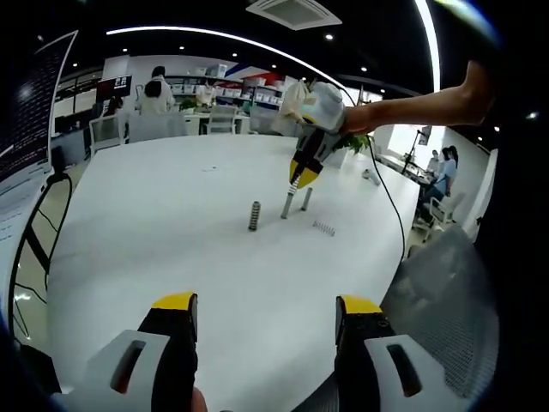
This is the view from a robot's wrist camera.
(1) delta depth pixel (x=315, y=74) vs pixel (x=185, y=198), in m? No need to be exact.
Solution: Close to 4.36 metres.
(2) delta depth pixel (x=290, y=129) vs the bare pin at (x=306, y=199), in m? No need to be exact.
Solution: Close to 1.15 metres.
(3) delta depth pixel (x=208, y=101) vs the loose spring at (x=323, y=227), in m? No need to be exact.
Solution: Close to 3.24 metres.
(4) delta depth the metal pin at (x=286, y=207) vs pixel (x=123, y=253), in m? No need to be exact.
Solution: Close to 0.16 metres.
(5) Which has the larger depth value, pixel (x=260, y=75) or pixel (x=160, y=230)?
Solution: pixel (x=260, y=75)
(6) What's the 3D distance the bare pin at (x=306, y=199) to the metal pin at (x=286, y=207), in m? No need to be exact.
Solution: Just about 0.07 metres.
